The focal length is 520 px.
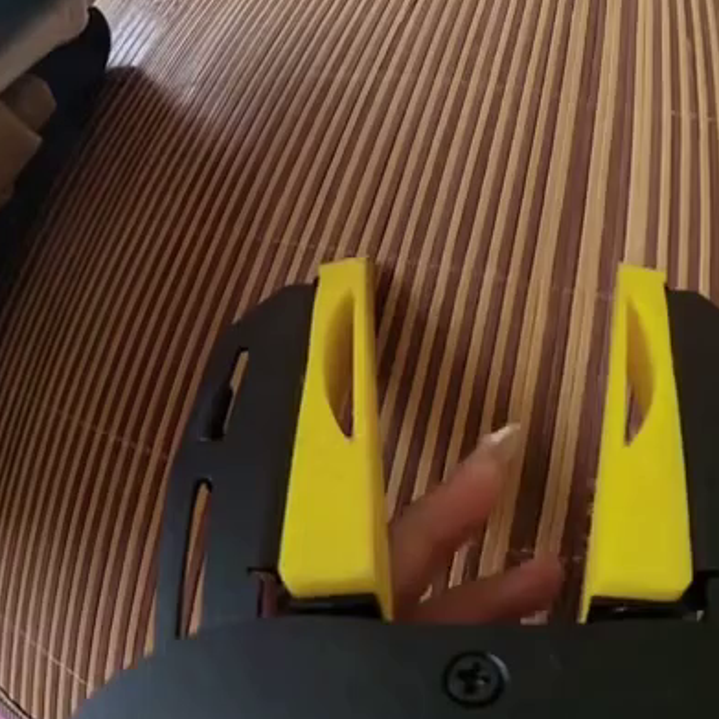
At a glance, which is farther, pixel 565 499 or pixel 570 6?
pixel 570 6

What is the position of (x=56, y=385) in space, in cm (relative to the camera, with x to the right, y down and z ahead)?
(-13.5, 1.5, 21.7)

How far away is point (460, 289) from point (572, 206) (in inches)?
2.03

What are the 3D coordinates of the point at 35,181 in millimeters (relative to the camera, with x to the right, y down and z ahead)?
(-173, -82, 240)

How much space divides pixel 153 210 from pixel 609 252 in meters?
0.195

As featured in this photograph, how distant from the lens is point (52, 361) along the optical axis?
22.2cm

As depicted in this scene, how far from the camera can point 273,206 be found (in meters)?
0.204

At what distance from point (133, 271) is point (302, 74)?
118 mm

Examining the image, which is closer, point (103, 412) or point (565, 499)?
point (565, 499)

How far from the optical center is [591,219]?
0.538 feet

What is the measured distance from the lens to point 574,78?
0.183 metres

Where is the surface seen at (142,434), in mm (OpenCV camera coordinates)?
(-81, 29, 191)

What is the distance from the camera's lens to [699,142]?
0.158 metres

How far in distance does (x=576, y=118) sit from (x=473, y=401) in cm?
12.0

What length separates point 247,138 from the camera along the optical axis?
0.222 metres

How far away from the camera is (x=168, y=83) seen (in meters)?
0.258

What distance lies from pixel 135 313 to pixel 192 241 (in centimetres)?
3.8

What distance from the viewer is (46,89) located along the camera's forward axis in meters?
0.231

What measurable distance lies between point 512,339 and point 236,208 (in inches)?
4.92

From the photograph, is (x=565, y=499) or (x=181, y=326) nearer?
(x=565, y=499)

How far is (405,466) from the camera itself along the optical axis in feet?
0.518
